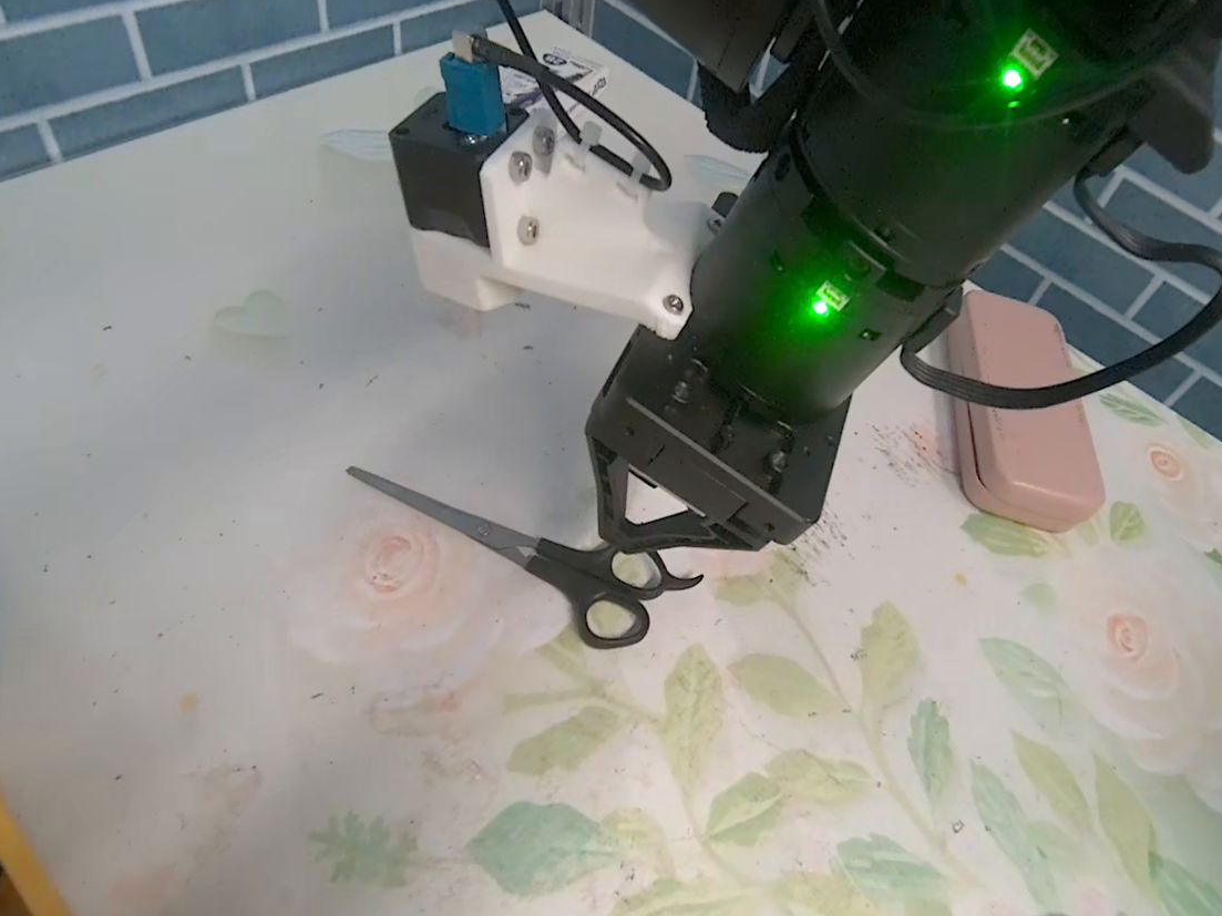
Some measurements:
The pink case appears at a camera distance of 0.39m.
